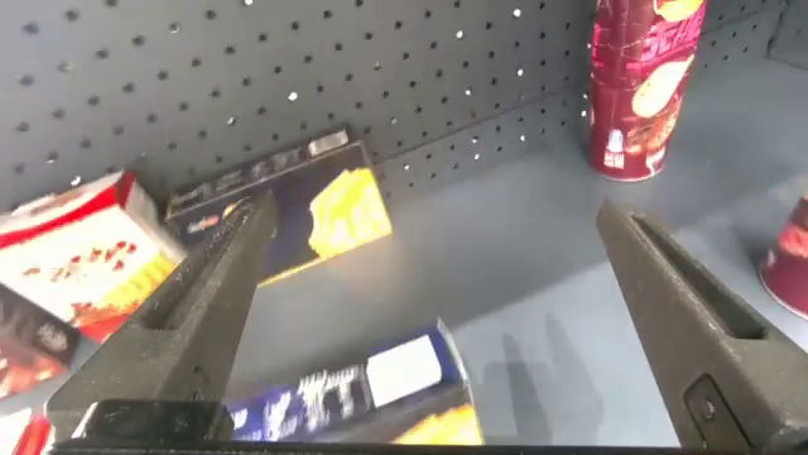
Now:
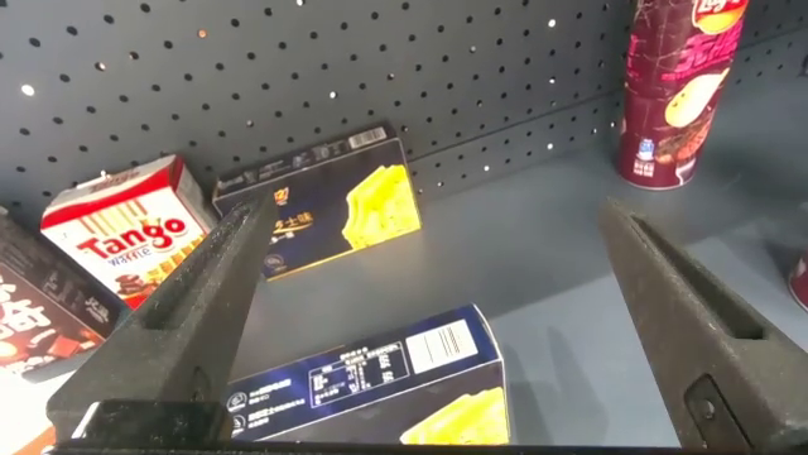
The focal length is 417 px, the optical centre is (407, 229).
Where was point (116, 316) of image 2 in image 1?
[75, 343]
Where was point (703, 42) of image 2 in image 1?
[666, 29]
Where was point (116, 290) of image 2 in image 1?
[69, 318]
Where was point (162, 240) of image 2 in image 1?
[114, 263]
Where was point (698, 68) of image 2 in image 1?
[663, 56]
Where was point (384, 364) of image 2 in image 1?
[343, 393]
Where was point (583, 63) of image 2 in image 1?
[549, 54]
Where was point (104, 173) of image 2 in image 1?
[47, 193]
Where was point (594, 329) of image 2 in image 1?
[569, 330]
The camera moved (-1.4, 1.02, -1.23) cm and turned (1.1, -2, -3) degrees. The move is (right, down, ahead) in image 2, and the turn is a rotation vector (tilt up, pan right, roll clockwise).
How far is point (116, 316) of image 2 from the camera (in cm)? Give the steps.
Same point in image 1: (75, 343)
Lens distortion: too large to triangulate
Depth ≈ 39.1 cm
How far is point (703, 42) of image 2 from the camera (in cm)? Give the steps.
Same point in image 1: (666, 29)
Lens distortion: small
Corrected for the turn = (666, 29) rotated by (-1.1, 2, 3) degrees = (694, 49)
Shift in x = 694 − 703 = -9 px, too small to triangulate
Depth ≈ 28.5 cm
